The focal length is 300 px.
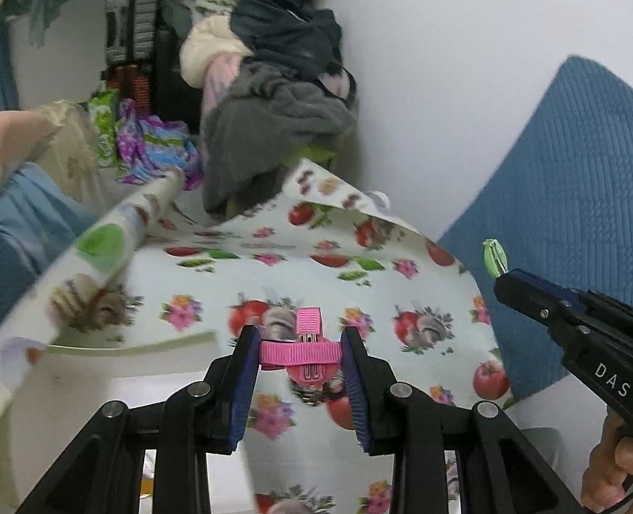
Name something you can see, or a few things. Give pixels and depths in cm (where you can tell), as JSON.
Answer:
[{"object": "blue quilted cushion", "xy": [582, 232]}, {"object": "green clip", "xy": [496, 258], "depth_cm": 16.3}, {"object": "pink hair clip", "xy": [307, 350], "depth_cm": 11.2}]

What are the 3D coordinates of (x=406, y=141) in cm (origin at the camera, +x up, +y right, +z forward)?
(30.4, 24.1, 71.8)

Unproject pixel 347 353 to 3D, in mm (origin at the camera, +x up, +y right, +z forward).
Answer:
(-36, 12, 105)

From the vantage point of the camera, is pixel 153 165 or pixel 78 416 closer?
pixel 78 416

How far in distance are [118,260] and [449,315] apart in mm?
526

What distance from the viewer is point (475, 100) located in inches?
19.25

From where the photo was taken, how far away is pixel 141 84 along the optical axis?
109.1 cm

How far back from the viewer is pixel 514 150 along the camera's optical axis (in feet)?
1.25

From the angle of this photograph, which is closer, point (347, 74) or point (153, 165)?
point (347, 74)

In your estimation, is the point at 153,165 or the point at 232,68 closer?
the point at 232,68

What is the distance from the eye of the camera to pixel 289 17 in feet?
2.45

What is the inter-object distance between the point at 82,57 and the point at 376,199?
2160 millimetres

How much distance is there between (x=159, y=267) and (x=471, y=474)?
430 mm

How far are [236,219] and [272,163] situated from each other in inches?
7.35

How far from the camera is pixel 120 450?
0.05 meters

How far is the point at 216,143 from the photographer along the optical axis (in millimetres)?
777

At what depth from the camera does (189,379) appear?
0.30 metres

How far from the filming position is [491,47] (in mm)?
406
